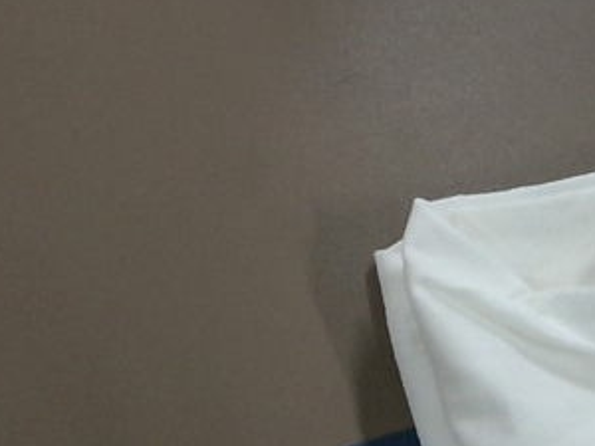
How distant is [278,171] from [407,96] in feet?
0.160

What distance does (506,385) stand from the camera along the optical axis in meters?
0.245

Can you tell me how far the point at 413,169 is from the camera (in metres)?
0.274

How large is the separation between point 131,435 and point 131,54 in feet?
0.380

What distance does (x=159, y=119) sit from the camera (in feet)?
0.898

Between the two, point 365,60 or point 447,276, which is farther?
point 365,60

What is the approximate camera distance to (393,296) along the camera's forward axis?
25.2cm

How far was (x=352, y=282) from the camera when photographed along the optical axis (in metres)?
0.257

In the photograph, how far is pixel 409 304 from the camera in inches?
9.86

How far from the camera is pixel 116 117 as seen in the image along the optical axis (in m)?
0.273

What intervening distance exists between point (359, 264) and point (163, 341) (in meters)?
0.058

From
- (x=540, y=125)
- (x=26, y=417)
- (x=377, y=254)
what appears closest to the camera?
(x=26, y=417)

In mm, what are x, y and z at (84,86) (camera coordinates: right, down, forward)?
(-64, -41, 276)

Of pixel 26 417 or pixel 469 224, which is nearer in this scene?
pixel 26 417

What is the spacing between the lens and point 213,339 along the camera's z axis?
9.74 inches

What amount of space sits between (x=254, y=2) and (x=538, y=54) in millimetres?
93

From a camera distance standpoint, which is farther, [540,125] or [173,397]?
[540,125]

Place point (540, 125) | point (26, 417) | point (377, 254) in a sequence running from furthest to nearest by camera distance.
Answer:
point (540, 125) → point (377, 254) → point (26, 417)

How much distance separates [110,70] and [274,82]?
0.050 meters

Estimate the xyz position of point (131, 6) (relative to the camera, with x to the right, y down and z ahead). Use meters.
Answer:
(-0.053, -0.069, 0.290)

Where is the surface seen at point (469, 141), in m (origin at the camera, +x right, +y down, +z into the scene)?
(0.052, -0.025, 0.279)

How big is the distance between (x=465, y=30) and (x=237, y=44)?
74 mm

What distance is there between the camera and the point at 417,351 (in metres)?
0.246
